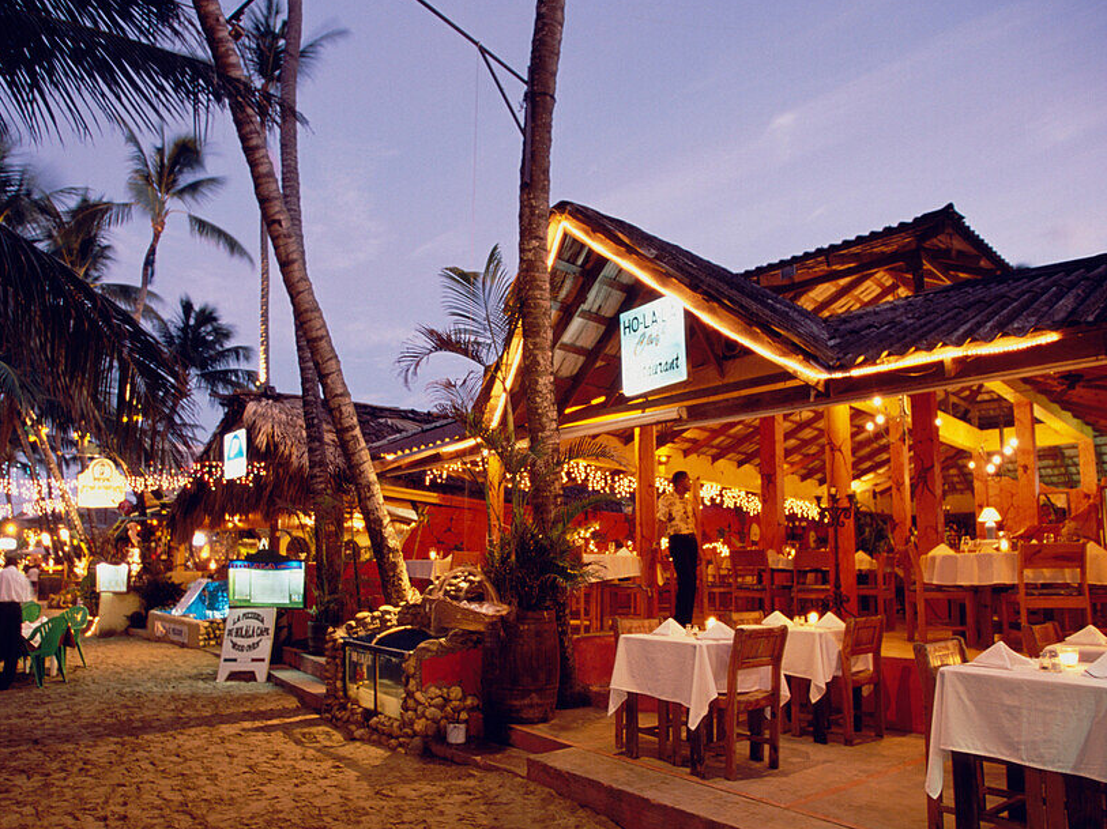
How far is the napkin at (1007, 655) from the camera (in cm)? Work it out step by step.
Edges: (974, 659), (1036, 667)
True size ≈ 31.3 cm
Size in the image = √((1036 - 974)² + (667 - 659)²) = 63 px
Focal length ≈ 760 px
Distance = focal length × true size / size in the image = 760 × 31.3 / 63 = 377.6 cm
